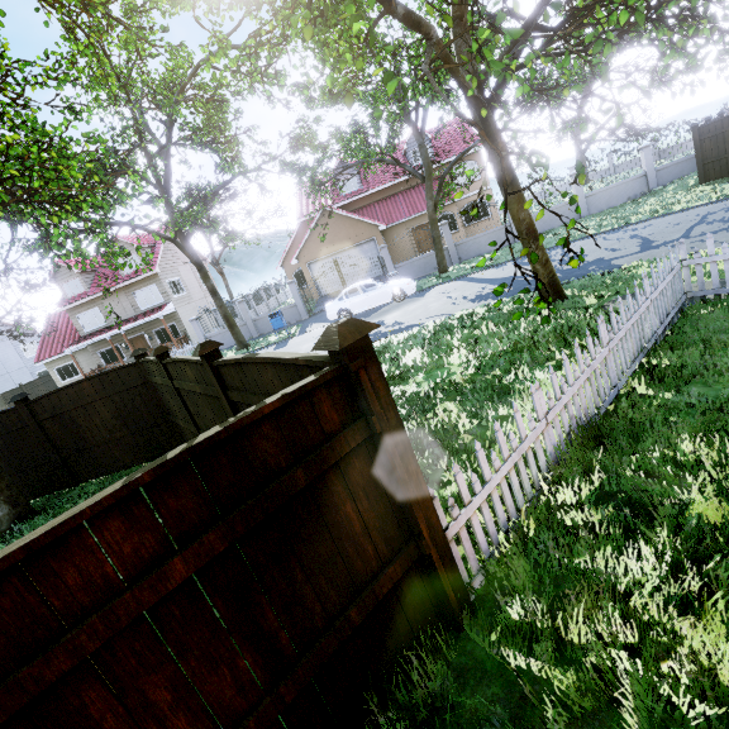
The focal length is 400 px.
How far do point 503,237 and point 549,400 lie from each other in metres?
21.0

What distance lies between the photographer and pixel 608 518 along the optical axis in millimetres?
3498

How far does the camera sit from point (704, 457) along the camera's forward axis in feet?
11.7

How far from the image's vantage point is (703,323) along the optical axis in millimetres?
5983

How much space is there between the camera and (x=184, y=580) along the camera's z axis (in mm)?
2023

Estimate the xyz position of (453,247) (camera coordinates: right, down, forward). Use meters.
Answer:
(5.15, -6.76, 23.03)

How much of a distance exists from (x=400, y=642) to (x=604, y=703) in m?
1.26

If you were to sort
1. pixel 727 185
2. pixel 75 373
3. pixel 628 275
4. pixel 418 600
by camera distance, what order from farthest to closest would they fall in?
pixel 75 373 → pixel 727 185 → pixel 628 275 → pixel 418 600

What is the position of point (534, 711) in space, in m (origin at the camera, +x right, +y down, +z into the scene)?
(1.06, 2.14, 2.55)

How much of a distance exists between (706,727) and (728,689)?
0.77ft

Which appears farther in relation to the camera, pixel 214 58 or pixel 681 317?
pixel 214 58

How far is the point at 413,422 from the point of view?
656 centimetres

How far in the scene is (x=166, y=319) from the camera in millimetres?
30317

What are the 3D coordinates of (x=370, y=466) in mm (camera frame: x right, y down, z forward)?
(41, 678, 2730)

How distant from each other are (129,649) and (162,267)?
107 ft

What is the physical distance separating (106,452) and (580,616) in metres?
10.6

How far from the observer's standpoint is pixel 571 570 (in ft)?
10.2

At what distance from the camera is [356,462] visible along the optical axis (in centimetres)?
266

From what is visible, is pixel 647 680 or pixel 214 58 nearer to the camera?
pixel 647 680

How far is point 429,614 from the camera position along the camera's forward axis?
3.08 meters

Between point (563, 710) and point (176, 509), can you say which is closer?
point (176, 509)

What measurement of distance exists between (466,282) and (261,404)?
16435mm

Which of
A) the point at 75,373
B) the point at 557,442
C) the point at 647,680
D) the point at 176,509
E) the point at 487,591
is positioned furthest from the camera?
the point at 75,373
